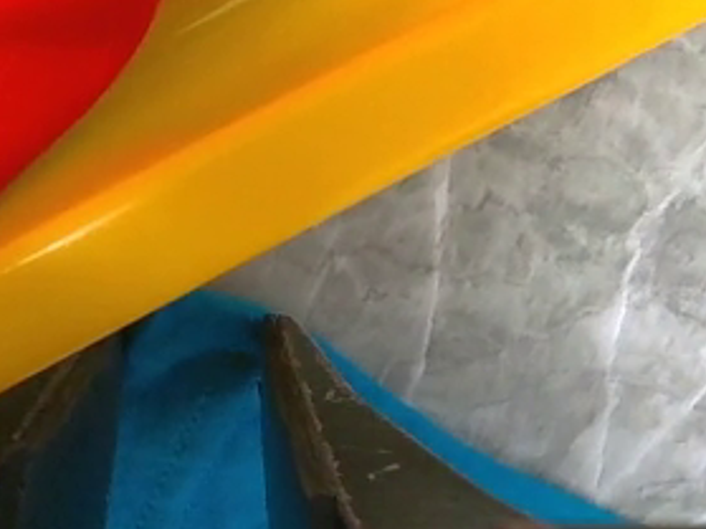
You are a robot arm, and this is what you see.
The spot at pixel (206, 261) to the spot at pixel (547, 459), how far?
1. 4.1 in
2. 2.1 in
1
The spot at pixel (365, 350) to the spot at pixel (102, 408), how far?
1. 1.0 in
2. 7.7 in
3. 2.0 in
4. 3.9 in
3
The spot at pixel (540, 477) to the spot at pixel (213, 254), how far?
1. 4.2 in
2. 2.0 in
1
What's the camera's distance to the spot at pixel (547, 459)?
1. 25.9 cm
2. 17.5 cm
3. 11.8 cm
2
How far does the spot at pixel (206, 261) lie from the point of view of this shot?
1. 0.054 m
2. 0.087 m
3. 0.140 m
2
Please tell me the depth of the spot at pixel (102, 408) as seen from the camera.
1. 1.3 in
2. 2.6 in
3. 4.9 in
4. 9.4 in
3
